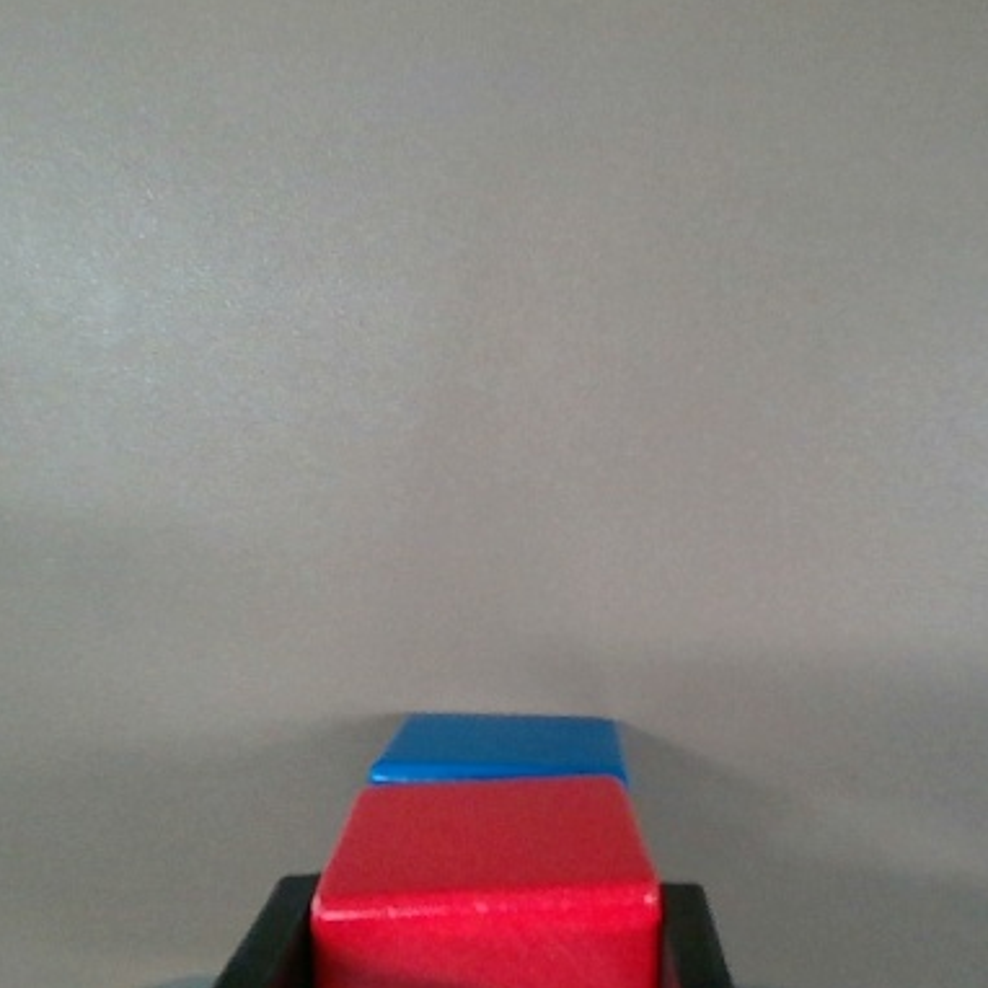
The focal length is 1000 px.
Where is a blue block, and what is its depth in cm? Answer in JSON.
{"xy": [435, 748], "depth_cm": 20.6}
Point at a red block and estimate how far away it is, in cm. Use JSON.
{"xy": [487, 916], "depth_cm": 13.7}
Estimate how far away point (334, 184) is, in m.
0.228
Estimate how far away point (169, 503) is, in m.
0.232
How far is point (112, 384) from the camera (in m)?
0.231
